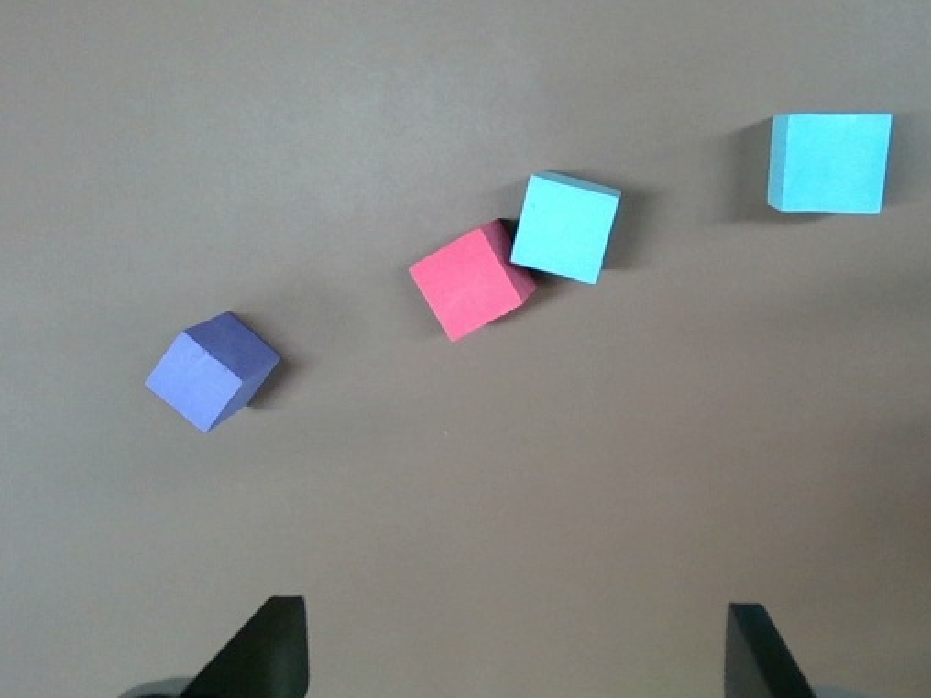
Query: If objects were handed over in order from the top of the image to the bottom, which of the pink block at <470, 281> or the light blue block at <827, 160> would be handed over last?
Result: the pink block
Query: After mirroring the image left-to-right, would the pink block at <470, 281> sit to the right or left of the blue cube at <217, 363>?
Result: left
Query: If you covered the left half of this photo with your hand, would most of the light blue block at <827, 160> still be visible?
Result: yes
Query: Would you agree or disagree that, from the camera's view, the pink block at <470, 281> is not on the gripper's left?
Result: disagree
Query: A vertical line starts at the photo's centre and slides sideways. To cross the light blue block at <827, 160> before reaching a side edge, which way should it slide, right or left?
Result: right
